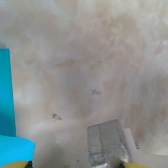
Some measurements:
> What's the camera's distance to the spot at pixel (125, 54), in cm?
25.7 cm
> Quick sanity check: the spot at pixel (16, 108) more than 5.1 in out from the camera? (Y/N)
Y
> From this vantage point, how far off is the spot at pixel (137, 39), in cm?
27.0 cm
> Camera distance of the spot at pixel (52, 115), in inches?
7.6 in
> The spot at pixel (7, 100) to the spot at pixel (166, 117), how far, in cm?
27.8 cm
